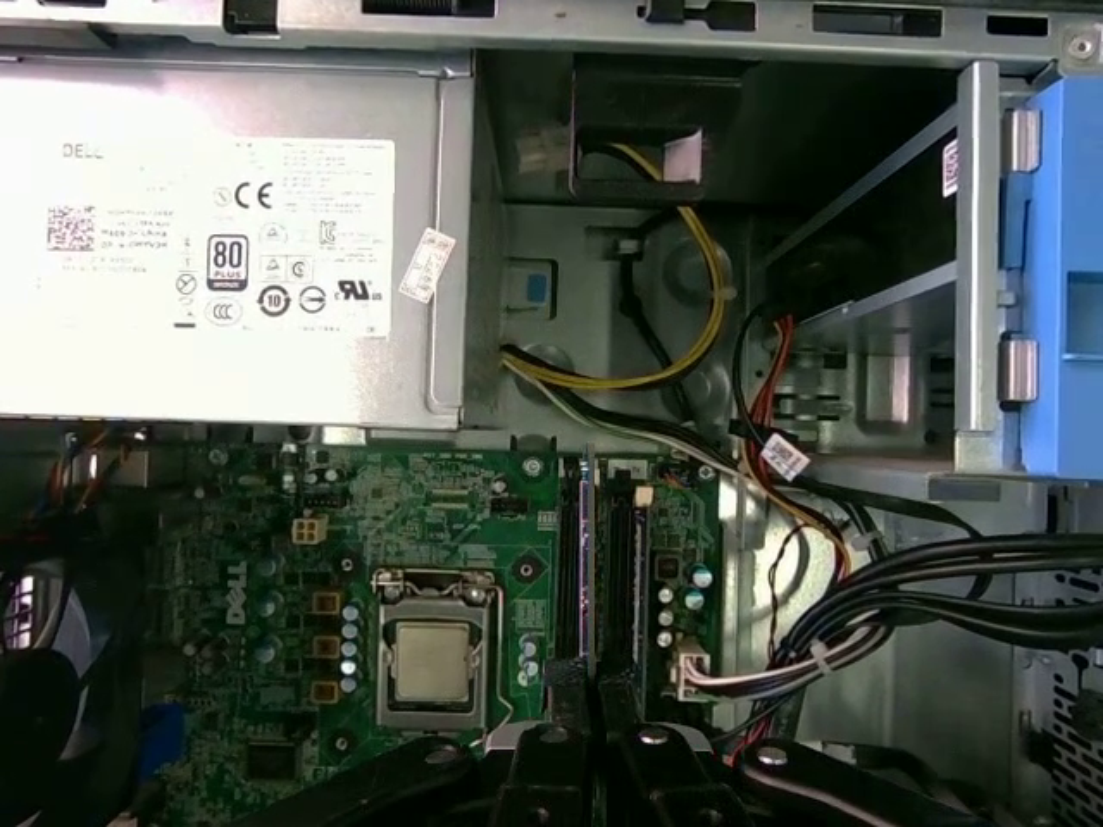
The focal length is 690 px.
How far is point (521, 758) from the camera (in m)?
0.10
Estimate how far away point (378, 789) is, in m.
0.10
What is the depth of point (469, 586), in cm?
28.4
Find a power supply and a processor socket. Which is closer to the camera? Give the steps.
Power supply: at (224, 242), depth ~ 14.6 cm
Processor socket: at (429, 665), depth ~ 27.9 cm
Comparison: 14.6 < 27.9
Closer: power supply
